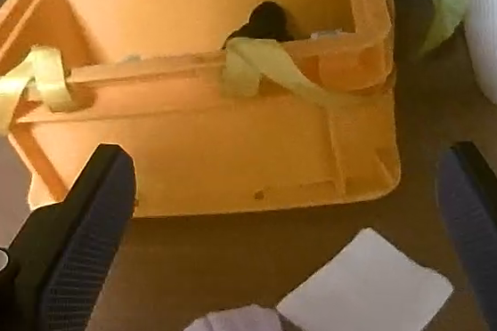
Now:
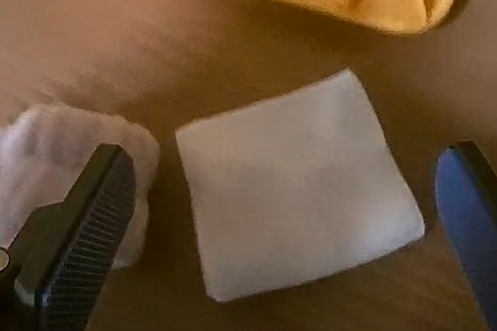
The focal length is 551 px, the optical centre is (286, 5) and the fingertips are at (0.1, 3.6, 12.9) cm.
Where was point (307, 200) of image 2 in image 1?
[380, 304]
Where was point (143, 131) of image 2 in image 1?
[269, 310]
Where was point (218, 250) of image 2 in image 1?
out of view
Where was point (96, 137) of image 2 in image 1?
[256, 321]
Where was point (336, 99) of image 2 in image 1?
[365, 246]
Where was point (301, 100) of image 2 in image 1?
[344, 255]
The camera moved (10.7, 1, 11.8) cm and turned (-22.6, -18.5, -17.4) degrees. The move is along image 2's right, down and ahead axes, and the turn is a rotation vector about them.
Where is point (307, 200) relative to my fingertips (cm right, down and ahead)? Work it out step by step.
Same point in image 1: (380, 304)
Lens distortion: noticeable, but triangulation still works here
Corrected for the turn = (380, 304) rotated by (22.6, 18.5, 17.4) degrees = (491, 116)
Parallax in x = 491 - 307 = 184 px
Pixels from centre = 491 - 286 = 205 px
Depth = (focal length * move right - pixels from centre * move ahead) / parallax = (551 * 10.7 - 205 * 11.8) / 184 = (5895.7 - 2419) / 184 = 3476.7 / 184 = 18.9 cm
Right of the camera: about 0.8 cm
Down from the camera: about 7.0 cm
Offset = (right, down, depth) - fingertips = (0.8, 7.0, 18.9) - (0.1, 3.6, 12.9) = (0.7, 3.4, 6.0) cm
Would closing now pinch that exact spot? no
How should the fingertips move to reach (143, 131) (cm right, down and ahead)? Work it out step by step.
Same point in image 1: (269, 310)
Lens distortion: noticeable, but triangulation still works here
Corrected for the turn = (269, 310) rotated by (22.6, 18.5, 17.4) degrees = (390, 80)
Parallax in x = 390 - 143 = 247 px
Pixels from centre = 390 - 286 = 104 px
Depth = (focal length * move right - pixels from centre * move ahead) / parallax = (551 * 10.7 - 104 * 11.8) / 247 = (5895.7 - 1227.2) / 247 = 4668.5 / 247 = 18.9 cm
Right of the camera: about -5.1 cm
Down from the camera: about 4.5 cm
Offset = (right, down, depth) - fingertips = (-5.1, 4.5, 18.9) - (0.1, 3.6, 12.9) = (-5.2, 0.9, 6.0) cm
Would closing now pinch that exact spot? no
